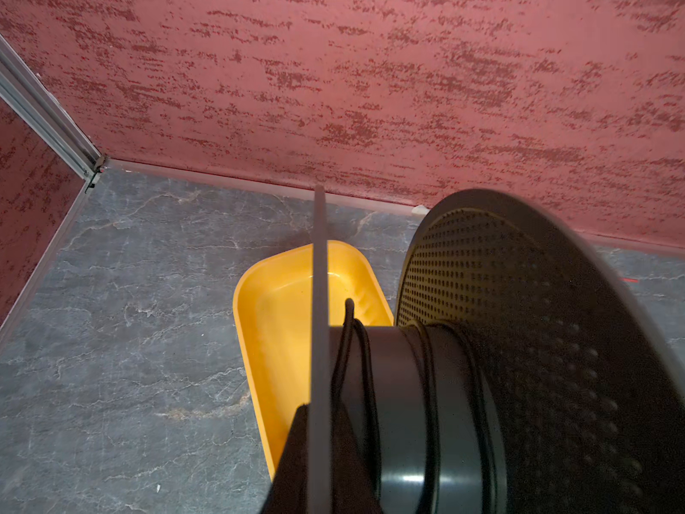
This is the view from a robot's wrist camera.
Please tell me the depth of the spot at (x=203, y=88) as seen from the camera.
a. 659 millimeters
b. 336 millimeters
b

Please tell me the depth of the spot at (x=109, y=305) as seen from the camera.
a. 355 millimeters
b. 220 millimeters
a

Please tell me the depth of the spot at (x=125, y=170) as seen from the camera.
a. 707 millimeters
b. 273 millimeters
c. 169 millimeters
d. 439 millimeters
d

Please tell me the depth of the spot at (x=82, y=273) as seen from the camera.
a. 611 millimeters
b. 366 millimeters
b

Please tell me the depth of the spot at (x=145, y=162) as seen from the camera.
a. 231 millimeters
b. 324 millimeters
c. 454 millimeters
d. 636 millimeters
c

